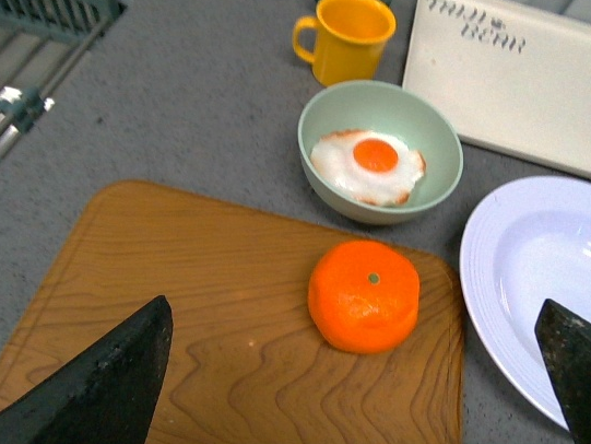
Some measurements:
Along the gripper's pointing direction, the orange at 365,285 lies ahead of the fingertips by 5 inches.
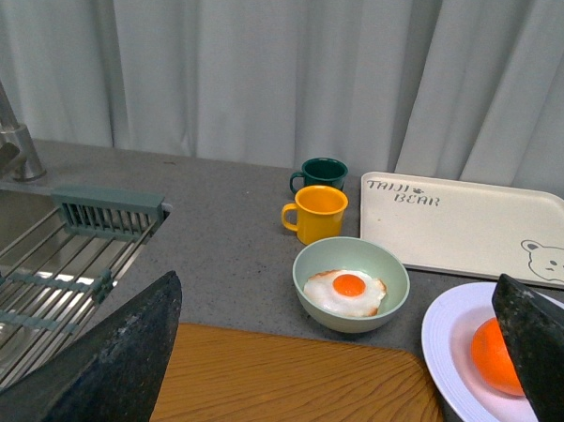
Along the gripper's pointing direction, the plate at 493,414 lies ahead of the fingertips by 5 inches.
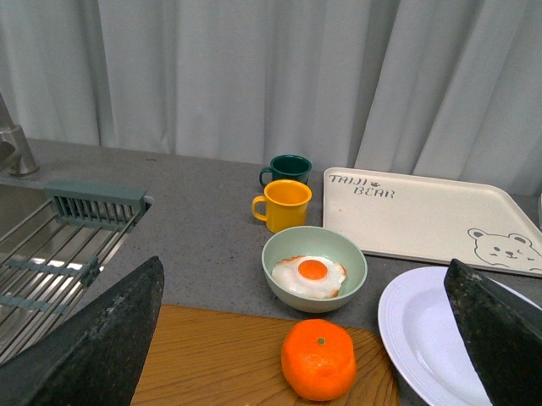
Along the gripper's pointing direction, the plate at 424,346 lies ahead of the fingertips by 7 inches.
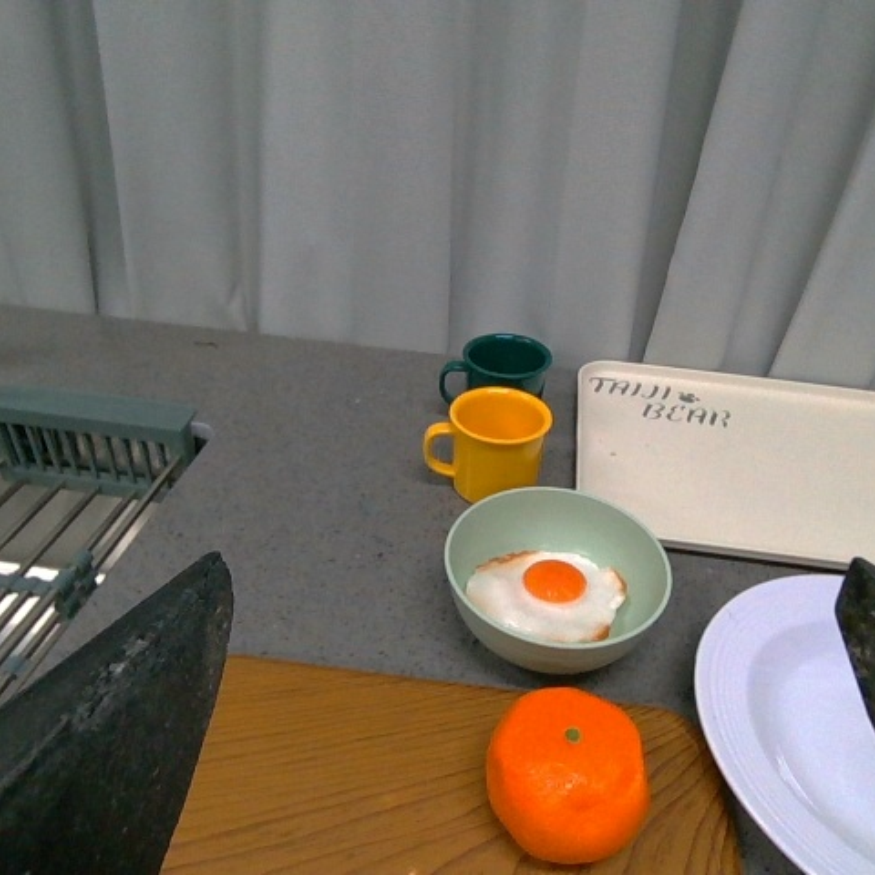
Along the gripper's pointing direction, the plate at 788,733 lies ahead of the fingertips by 7 inches.
